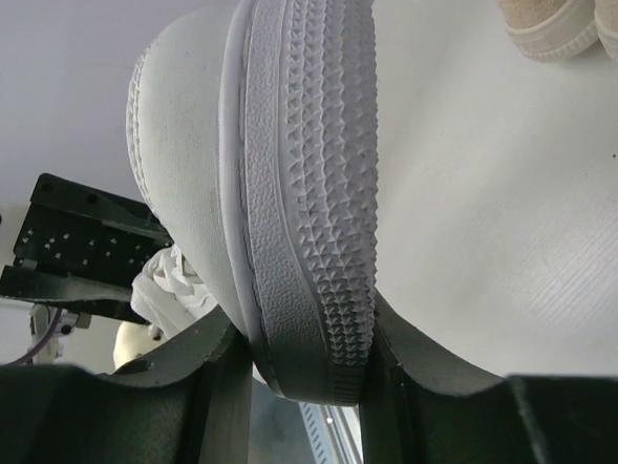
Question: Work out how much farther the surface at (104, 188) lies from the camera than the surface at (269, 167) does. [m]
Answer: 0.779

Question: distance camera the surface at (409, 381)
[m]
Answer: 0.033

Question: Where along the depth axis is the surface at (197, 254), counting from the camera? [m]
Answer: 0.086

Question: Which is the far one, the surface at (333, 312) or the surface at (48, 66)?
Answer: surface at (48, 66)

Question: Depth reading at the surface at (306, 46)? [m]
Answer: 0.070

